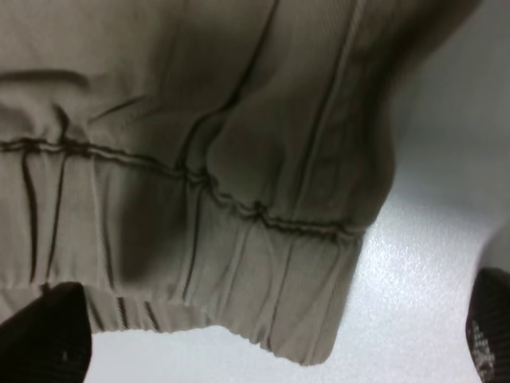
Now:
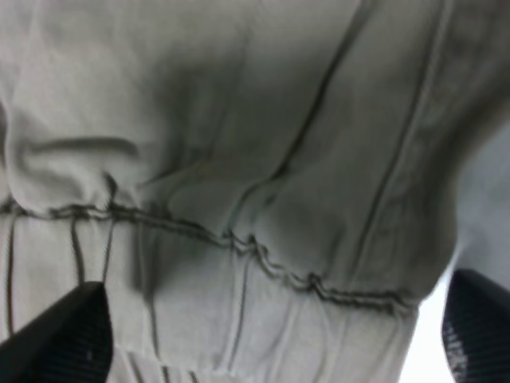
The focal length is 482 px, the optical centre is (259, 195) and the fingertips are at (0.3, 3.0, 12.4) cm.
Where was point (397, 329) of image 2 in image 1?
[339, 256]
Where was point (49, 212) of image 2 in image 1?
[0, 145]
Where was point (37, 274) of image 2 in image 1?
out of view
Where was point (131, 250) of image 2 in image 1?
[84, 185]
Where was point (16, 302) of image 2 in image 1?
out of view
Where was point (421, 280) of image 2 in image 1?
[363, 209]
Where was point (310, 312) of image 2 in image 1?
[256, 240]
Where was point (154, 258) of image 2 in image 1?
[108, 191]
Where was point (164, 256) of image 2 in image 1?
[118, 190]
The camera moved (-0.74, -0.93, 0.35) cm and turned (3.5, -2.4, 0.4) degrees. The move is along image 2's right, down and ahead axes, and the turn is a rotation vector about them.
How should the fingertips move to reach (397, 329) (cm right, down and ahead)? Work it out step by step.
Same point in image 1: (339, 256)
Lens distortion: small
Corrected for the turn = (339, 256) rotated by (-3.5, 2.4, -0.4) degrees = (361, 286)
Parallax in y = 286 − 329 = -43 px
Pixels from centre = 286 − 195 = 91 px
Depth = (focal length × move down − pixels from centre × move ahead) / parallax = (482 × (-0.93) − 91 × 0.35) / (-43) = (-448.26 − 31.85) / (-43) = -480.11 / (-43) = 11.2 cm
Right of the camera = (x − centre x) × depth / focal length = (397 − 259) × 11.2 / 482 = 3.2 cm
Down from the camera = (y − centre y) × depth / focal length = (329 − 195) × 11.2 / 482 = 3.1 cm
From the fingertips = (right, down, depth) − fingertips = (3.2, 3.1, 11.2) − (0.3, 3.0, 12.4) = (2.9, 0.1, -1.2) cm
Between the fingers? maybe
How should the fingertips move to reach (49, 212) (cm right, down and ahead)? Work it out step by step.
Same point in image 1: (0, 145)
Lens distortion: small
Corrected for the turn = (0, 145) rotated by (-3.5, 2.4, -0.4) degrees = (26, 177)
Parallax in y = 177 − 212 = -35 px
Pixels from centre = 177 − 195 = -18 px
Depth = (focal length × move down − pixels from centre × move ahead) / parallax = (482 × (-0.93) − (-18) × 0.35) / (-35) = (-448.26 − (-6.3)) / (-35) = -441.96 / (-35) = 12.6 cm
Right of the camera = (x − centre x) × depth / focal length = (49 − 259) × 12.6 / 482 = -5.5 cm
Down from the camera = (y − centre y) × depth / focal length = (212 − 195) × 12.6 / 482 = 0.4 cm
From the fingertips = (right, down, depth) − fingertips = (-5.5, 0.4, 12.6) − (0.3, 3.0, 12.4) = (-5.8, -2.6, 0.2) cm
Between the fingers? no
